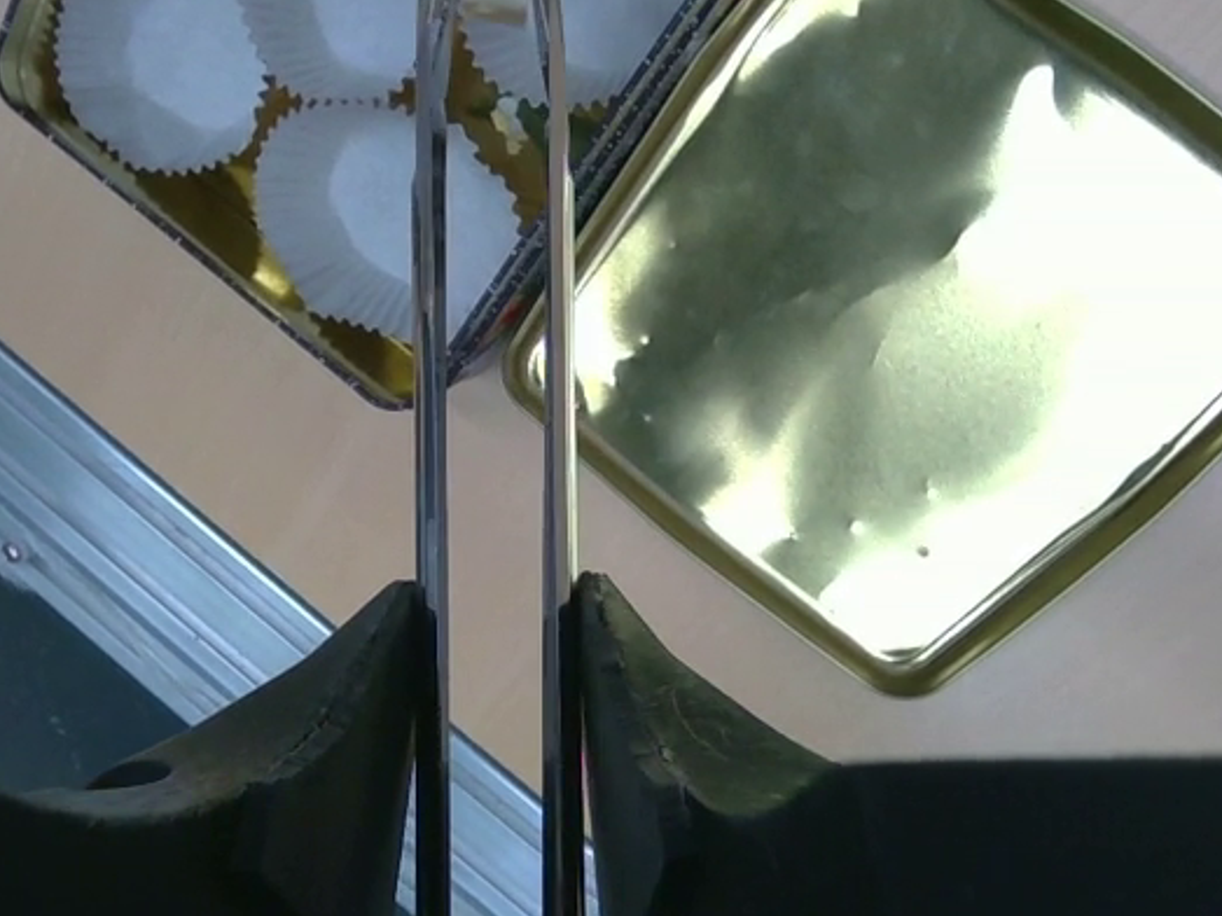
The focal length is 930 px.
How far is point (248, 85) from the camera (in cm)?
28.3
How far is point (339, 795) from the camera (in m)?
0.084
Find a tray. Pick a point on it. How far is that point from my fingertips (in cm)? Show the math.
Where the fingertips would meet: pixel (499, 598), depth ≈ 14.9 cm
Tray: pixel (926, 302), depth ≈ 26.4 cm
Ahead = object depth - fingertip depth = 26.4 - 14.9 = 11.5 cm
Right of the fingertips ≈ 11.9 cm
Down from the fingertips ≈ -7.0 cm
Straight-line distance = √(ahead² + right² + down²) = √(11.5² + 11.9² + (-7.0)²) = 18.0 cm
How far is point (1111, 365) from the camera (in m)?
0.254
